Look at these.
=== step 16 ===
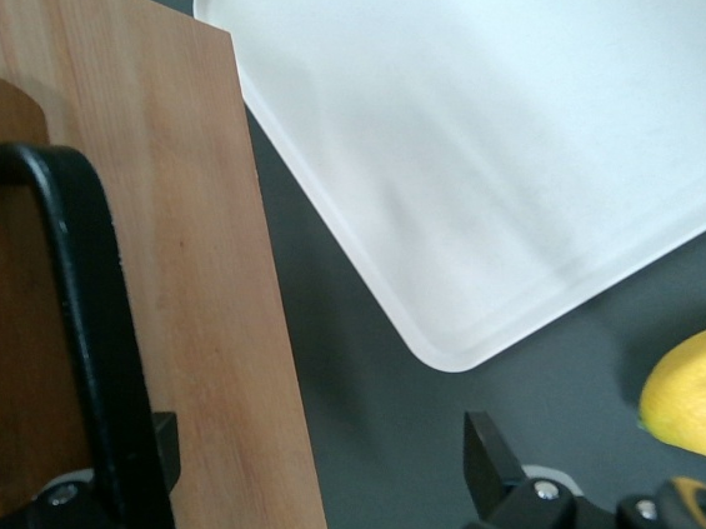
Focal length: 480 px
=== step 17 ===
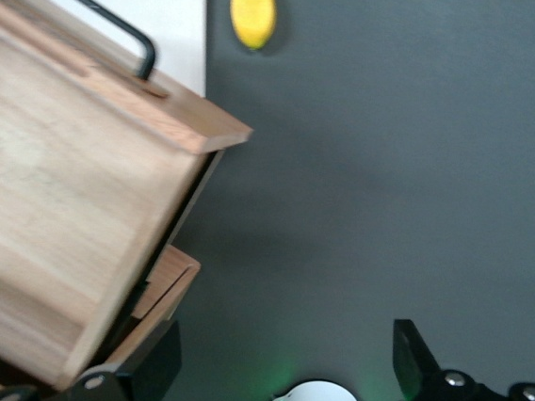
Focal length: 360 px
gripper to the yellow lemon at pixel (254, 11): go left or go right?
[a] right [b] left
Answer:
[b] left
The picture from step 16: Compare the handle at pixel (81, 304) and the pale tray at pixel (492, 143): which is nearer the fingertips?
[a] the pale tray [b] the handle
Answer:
[b] the handle
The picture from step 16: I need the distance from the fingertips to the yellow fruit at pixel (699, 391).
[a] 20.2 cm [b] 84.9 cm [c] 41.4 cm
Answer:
[a] 20.2 cm
